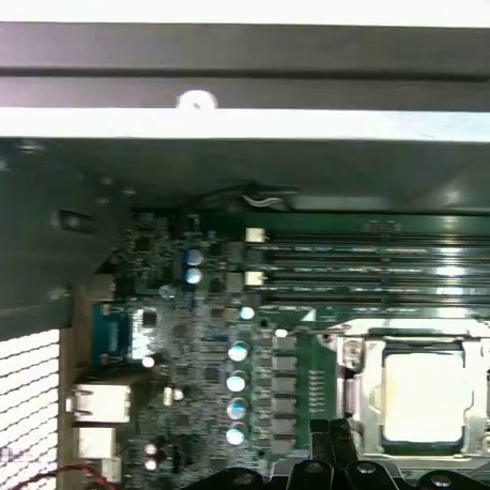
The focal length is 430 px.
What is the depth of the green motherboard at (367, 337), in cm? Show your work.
Physical span ≈ 11.7 cm
Edges: (365, 452), (371, 214)
Apparent span = sqrt((371 - 365)^2 + (452 - 214)^2) = 238 px
Distance from the camera = focal length * physical span / apparent span = 430 * 11.7 / 238 = 21.1 cm
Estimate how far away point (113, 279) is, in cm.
19.3
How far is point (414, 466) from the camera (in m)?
0.210
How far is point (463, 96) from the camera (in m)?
0.068
